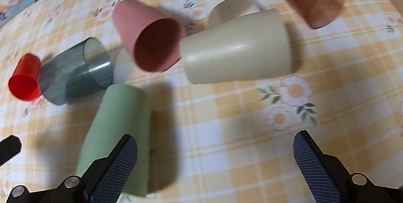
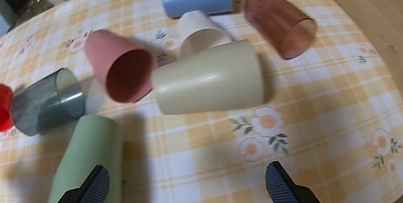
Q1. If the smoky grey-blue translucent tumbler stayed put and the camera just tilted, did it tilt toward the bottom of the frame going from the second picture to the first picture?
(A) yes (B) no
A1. A

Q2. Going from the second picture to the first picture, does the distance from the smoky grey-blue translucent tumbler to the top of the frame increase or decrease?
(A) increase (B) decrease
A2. B

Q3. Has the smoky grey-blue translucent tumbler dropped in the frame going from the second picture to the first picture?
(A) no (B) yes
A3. A

